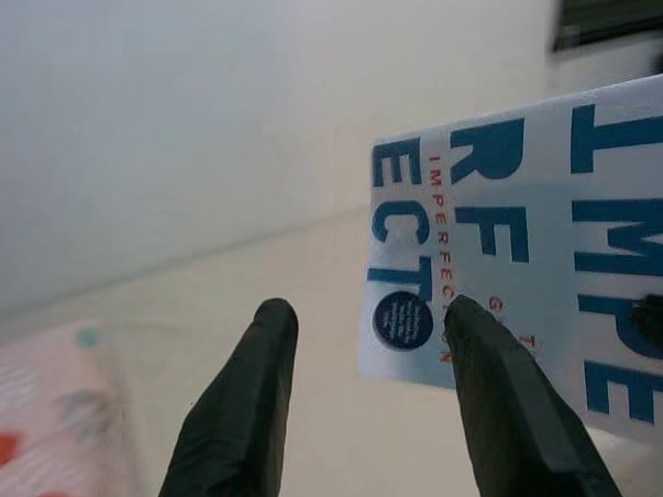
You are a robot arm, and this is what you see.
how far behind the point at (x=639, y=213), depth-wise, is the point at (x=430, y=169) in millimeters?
That's about 48 mm.
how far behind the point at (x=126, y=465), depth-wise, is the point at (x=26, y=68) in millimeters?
That's about 240 mm.
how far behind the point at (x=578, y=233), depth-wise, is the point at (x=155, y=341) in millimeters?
That's about 704 mm.
